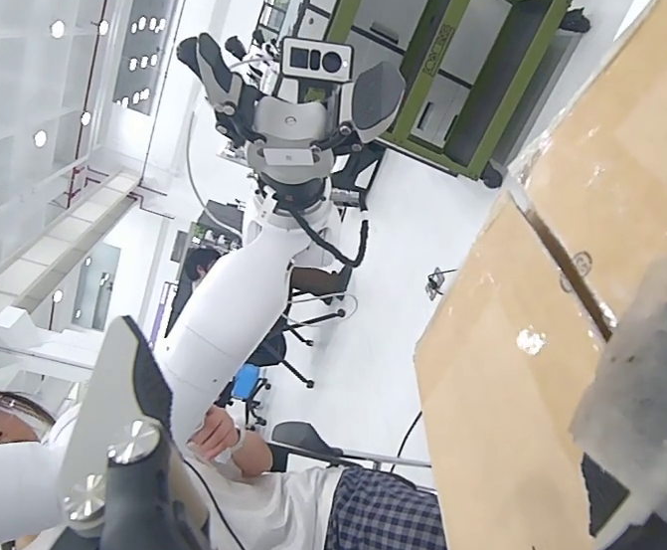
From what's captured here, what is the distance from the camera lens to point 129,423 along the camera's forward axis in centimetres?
9.1

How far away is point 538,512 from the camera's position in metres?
0.142

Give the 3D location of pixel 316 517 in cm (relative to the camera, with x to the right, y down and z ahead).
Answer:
(-3.7, 43.3, 83.6)

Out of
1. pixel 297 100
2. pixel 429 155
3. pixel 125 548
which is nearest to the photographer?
pixel 125 548

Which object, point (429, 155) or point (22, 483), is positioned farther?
point (429, 155)

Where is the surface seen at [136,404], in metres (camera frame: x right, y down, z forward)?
(-0.039, 0.025, 0.096)

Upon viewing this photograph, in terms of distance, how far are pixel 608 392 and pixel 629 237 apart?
0.073 m

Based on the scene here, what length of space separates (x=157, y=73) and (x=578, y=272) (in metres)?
6.857

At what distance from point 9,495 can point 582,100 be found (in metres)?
0.514

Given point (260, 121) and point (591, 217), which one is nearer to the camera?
point (591, 217)

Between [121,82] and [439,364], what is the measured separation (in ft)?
22.864

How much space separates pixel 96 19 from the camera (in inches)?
239.10

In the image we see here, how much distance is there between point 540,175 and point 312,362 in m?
3.396

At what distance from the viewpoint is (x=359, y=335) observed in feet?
9.164

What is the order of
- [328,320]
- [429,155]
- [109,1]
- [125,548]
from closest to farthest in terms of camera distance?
1. [125,548]
2. [429,155]
3. [328,320]
4. [109,1]

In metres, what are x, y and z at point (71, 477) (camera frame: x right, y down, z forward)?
(-0.046, 0.036, 0.086)

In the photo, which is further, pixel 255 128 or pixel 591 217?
pixel 255 128

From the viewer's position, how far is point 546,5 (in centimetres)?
147.7

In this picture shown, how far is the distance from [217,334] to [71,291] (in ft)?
20.568

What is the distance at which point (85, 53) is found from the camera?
6.122 m

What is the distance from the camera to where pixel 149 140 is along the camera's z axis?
20.467 feet

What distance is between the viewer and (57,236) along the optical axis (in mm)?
5968

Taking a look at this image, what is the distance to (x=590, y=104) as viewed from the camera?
0.531 ft
